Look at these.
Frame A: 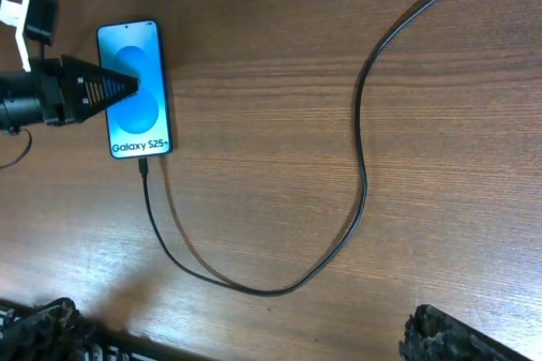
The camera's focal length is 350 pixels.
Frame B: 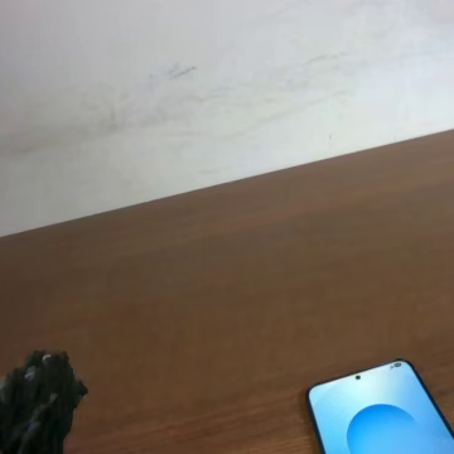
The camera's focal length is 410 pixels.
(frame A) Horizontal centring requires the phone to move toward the right.
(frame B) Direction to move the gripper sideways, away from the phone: left.
